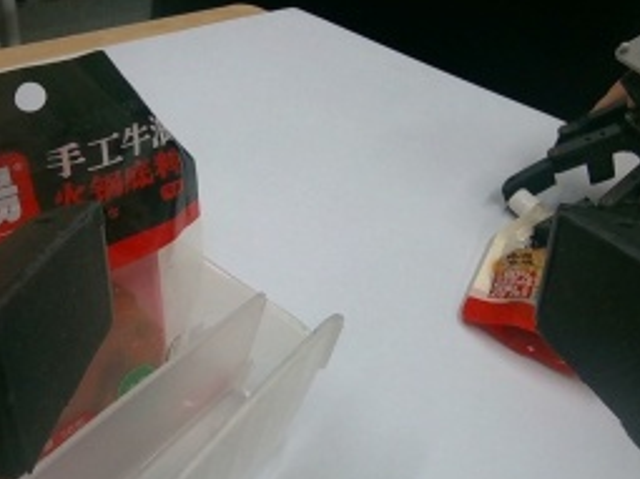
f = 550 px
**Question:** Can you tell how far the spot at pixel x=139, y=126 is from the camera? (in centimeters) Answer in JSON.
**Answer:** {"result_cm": 16.9}

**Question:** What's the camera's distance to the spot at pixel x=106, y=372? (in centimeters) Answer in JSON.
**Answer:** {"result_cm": 18.7}

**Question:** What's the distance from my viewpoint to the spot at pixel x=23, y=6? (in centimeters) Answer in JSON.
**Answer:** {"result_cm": 217.3}

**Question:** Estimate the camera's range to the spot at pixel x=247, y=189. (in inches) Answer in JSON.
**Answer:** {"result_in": 14.4}

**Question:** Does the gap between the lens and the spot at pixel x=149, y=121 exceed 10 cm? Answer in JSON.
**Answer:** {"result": true}

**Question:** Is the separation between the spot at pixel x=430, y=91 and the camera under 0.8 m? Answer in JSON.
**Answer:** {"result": true}

